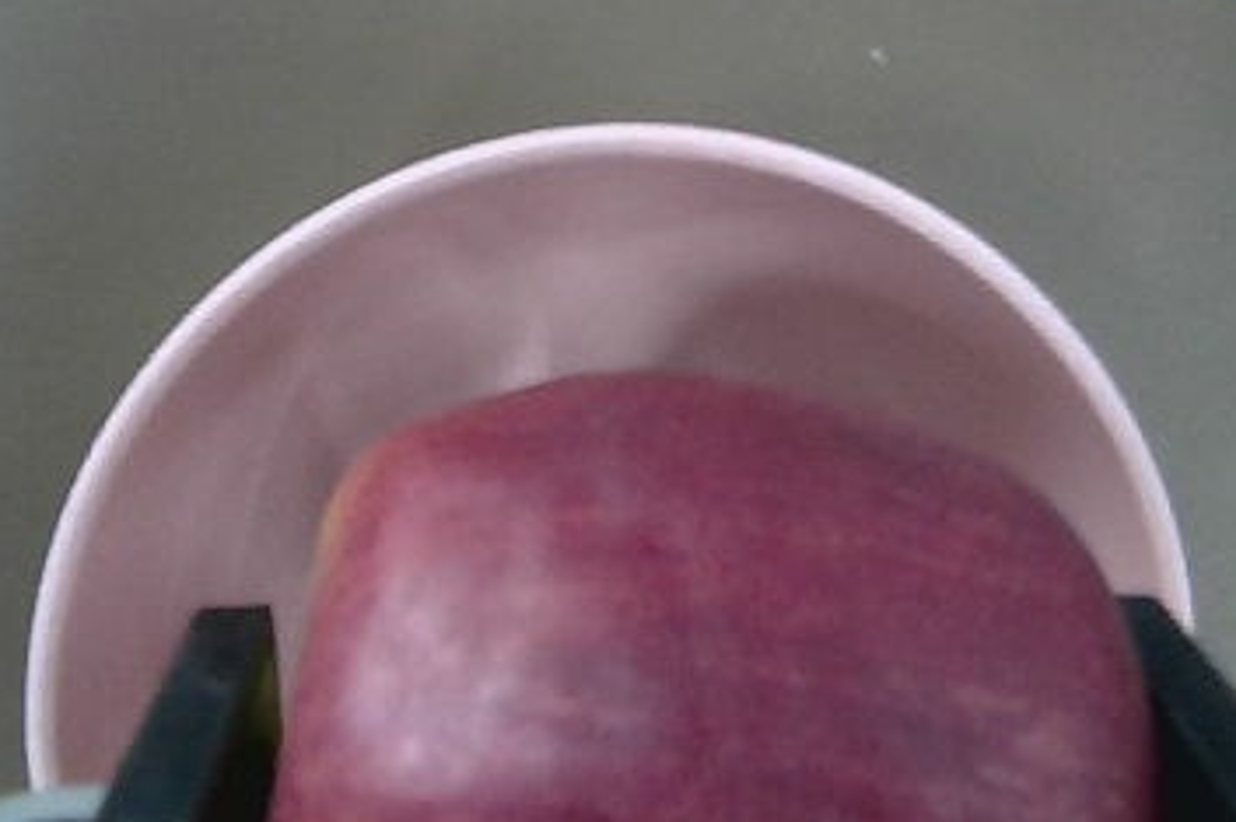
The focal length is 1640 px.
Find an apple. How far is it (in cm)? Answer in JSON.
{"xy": [716, 806], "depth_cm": 10.9}
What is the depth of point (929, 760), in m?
0.113
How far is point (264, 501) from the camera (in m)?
0.202
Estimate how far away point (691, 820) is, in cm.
10.8
